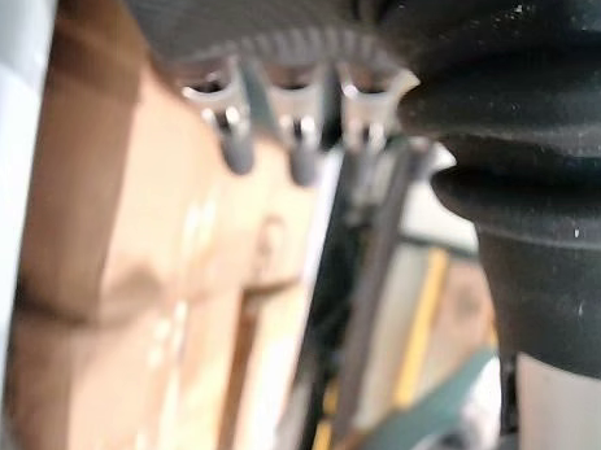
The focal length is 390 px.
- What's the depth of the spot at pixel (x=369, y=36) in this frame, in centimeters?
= 9
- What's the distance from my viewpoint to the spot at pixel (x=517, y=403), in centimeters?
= 8
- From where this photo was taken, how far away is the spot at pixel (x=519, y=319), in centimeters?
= 7
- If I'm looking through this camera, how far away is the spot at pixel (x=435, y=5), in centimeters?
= 6
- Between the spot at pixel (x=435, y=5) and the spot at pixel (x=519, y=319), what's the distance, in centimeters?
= 5
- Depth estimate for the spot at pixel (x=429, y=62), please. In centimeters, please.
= 7
